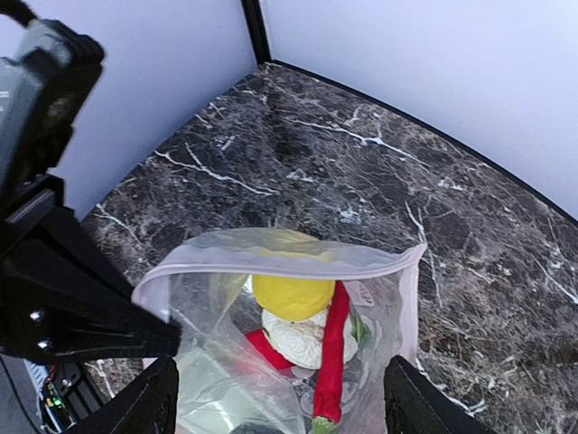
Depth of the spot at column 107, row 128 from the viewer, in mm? 531 mm.
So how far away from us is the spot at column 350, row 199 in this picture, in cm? 46.7 cm.
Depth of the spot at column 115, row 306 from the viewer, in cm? 10.8 cm.
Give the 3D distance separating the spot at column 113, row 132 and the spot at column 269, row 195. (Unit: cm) 35.2 cm.
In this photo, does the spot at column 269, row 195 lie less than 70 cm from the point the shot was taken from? Yes.
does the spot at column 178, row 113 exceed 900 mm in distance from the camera No.
